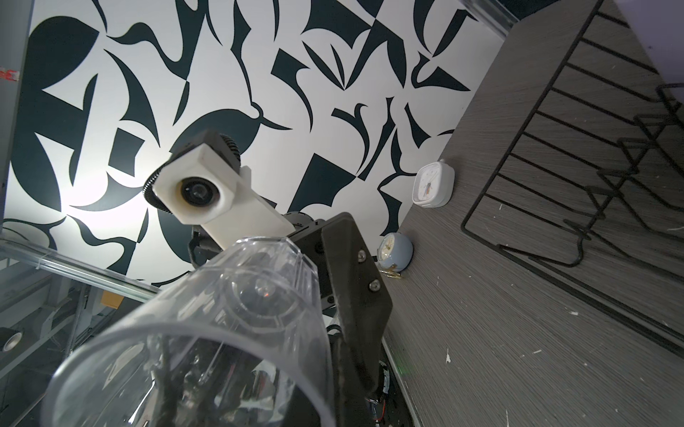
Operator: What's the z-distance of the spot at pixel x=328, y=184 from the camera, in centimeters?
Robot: 68.0
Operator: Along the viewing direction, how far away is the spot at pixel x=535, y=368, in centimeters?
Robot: 27.6
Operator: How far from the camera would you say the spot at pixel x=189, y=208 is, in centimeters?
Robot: 13.0
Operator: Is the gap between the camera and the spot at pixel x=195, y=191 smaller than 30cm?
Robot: Yes
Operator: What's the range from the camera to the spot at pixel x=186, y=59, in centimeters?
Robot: 55.3
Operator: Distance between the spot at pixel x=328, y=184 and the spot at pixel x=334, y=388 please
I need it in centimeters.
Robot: 62.0
